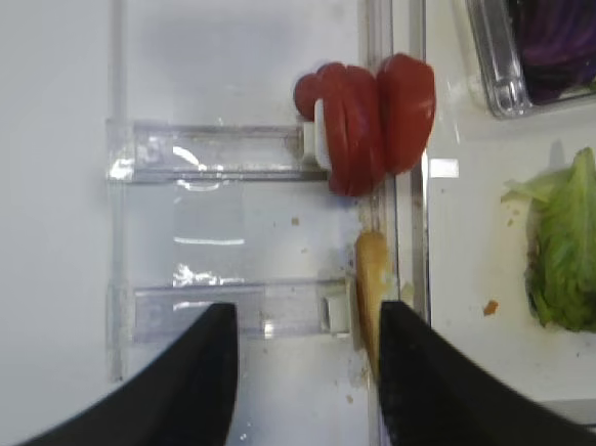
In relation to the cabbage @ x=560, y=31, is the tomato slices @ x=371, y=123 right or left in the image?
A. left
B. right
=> A
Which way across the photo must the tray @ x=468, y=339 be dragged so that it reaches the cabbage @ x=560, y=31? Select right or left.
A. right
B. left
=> A
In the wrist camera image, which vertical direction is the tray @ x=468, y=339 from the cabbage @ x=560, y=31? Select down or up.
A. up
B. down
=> B
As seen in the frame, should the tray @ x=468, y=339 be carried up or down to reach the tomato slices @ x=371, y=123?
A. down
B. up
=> B
